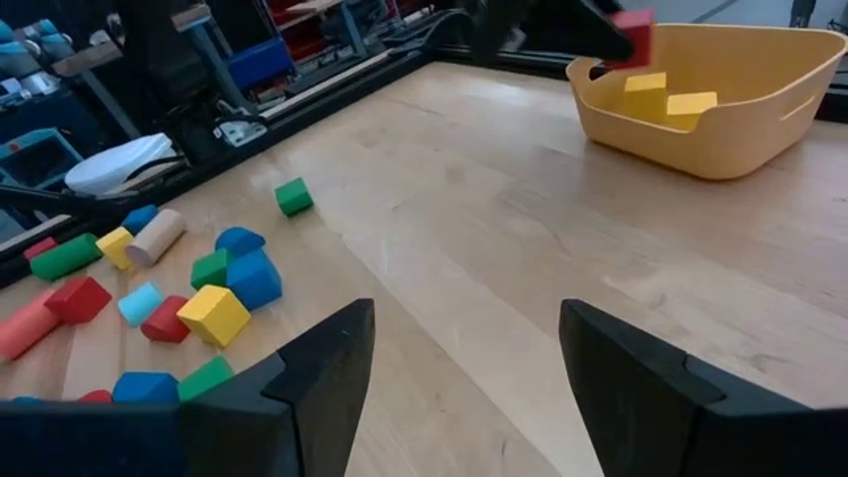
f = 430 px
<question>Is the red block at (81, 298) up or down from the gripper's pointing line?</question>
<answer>down</answer>
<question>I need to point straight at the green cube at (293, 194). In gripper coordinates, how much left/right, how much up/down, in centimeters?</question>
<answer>13.9 left, then 4.9 down</answer>
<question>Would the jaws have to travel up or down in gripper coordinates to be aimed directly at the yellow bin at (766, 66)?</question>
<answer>up</answer>
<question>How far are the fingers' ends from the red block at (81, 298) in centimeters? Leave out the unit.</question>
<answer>42.0</answer>
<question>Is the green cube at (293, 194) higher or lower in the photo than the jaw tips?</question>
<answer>higher</answer>
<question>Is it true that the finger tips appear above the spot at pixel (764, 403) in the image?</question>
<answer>yes</answer>
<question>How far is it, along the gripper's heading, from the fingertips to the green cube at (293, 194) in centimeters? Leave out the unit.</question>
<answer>30.9</answer>
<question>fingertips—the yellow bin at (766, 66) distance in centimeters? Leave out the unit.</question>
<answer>32.2</answer>
